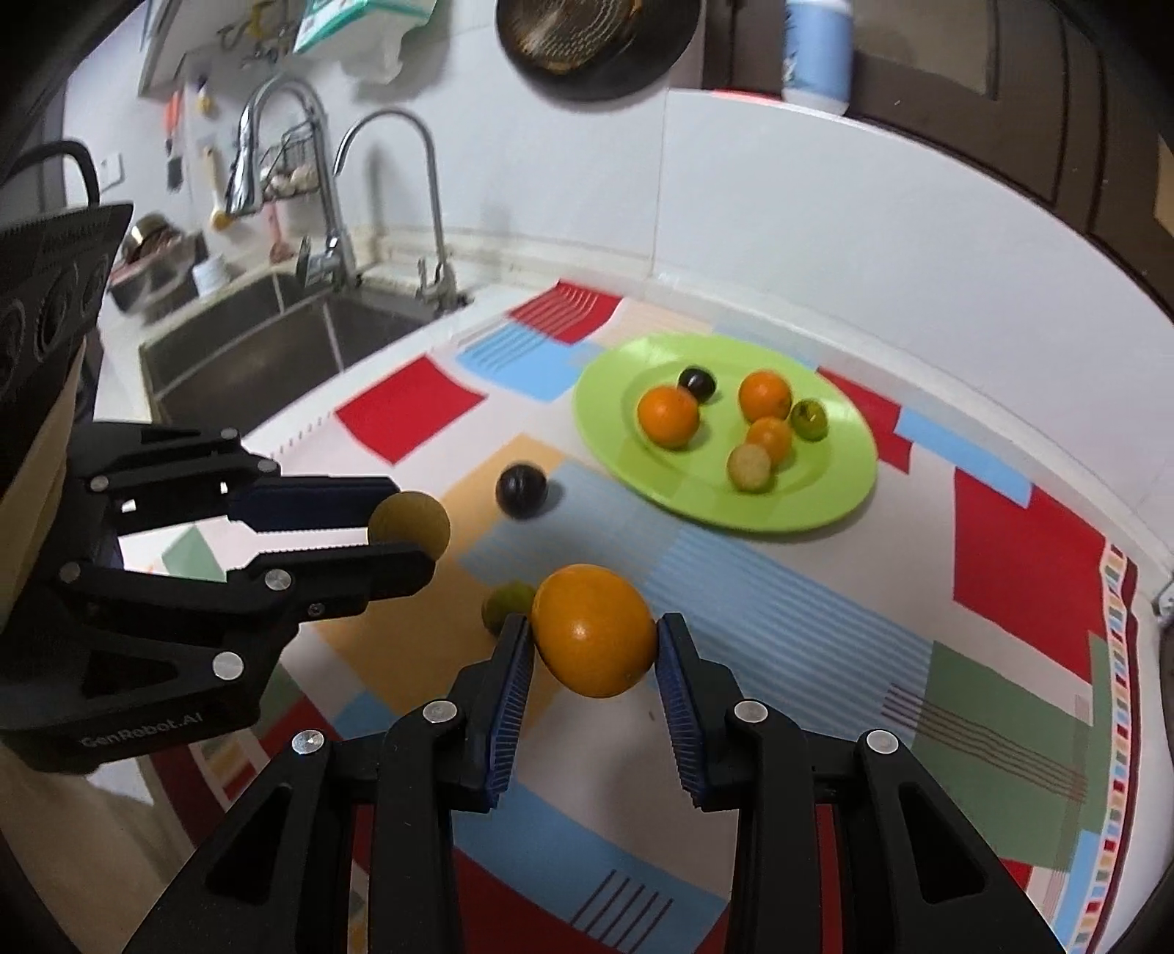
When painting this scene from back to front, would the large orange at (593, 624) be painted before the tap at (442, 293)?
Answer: no
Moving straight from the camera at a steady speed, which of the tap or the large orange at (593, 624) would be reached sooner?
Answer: the large orange
